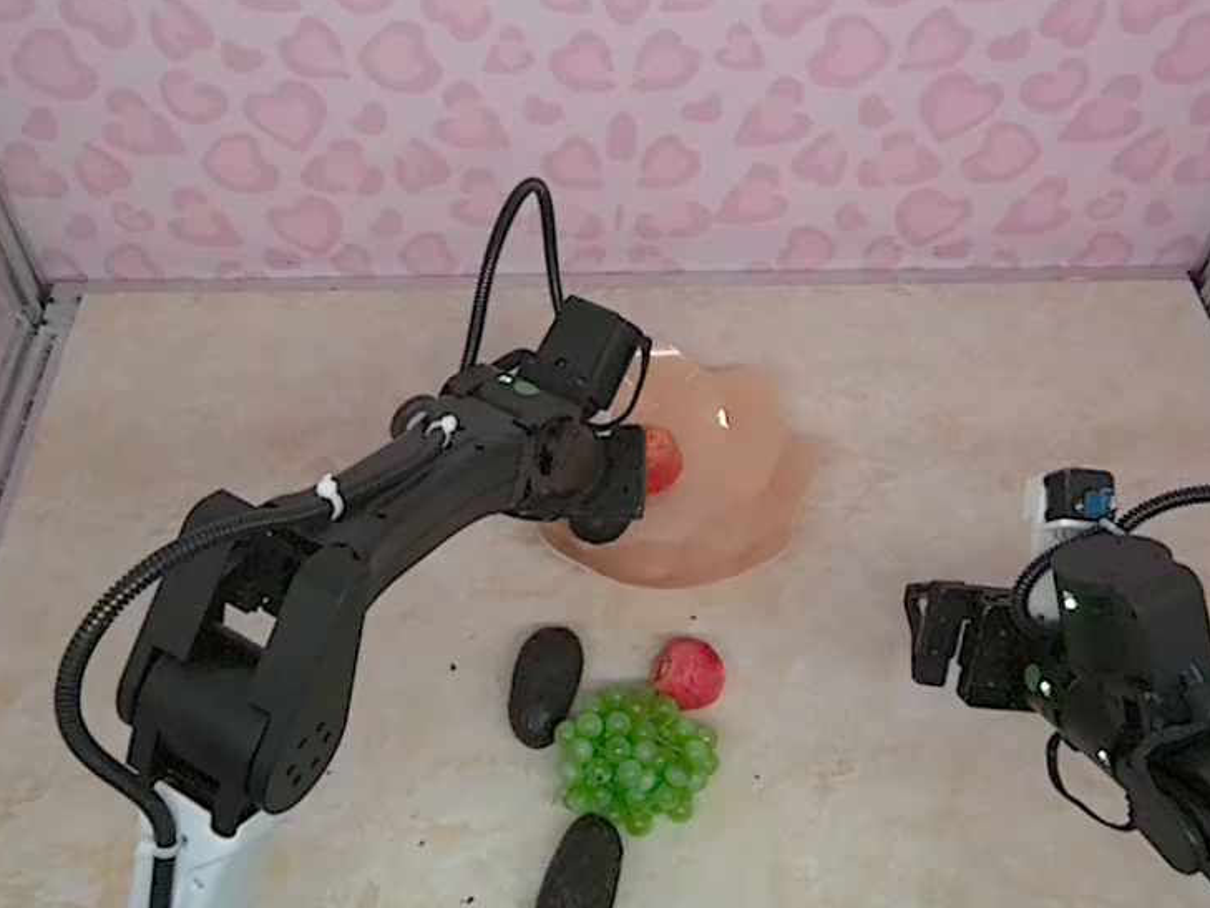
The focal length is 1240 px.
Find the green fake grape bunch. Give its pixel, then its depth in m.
(631, 757), 0.860 m
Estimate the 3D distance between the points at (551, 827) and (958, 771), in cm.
30.1
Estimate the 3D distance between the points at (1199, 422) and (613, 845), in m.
0.67
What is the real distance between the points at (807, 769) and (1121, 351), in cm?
54.7
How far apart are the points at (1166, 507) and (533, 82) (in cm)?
64.0
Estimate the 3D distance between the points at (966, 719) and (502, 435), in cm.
46.8
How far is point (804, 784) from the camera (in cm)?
90.7
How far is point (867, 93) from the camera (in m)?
1.11
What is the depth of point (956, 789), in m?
0.91
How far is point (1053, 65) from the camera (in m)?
1.09
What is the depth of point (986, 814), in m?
0.89
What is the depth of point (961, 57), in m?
1.08
